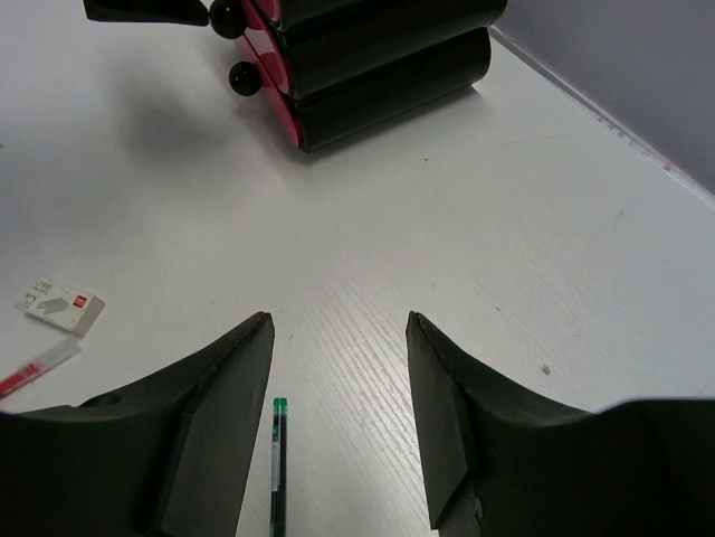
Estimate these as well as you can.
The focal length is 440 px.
Input: How far back from the lens is point (638,215)? A rough figure will do.
Output: 37 cm.
Input: Depth ordering question: point (276,387) in front of point (174,122) relative to the camera? (Y/N)
Output: Y.
Input: i need the depth for point (283,86)
A rough figure will do.
Output: 33 cm.
Input: What is the depth value of point (508,173)? A rough figure will do.
Output: 39 cm.
Input: how far away is point (504,73) from the camera in this shot
A rough figure will do.
Output: 45 cm.
Input: I'd like the distance from the camera to point (615,412). A rough figure will do.
Output: 4 cm.
Input: I want to know how far point (508,173) is from point (174,122). A rough figure will do.
Output: 32 cm.
